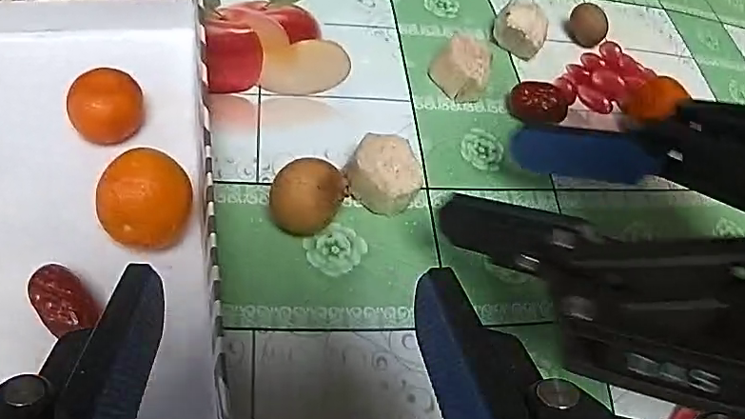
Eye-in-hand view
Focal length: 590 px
**With the gripper fingers opening to 3 inches, is the orange at pixel (143, 200) narrow enough to fit between them?**
Yes.

**Which way sideways should the orange at pixel (143, 200) move so that it sits halfway across the photo horizontally?**
Right.

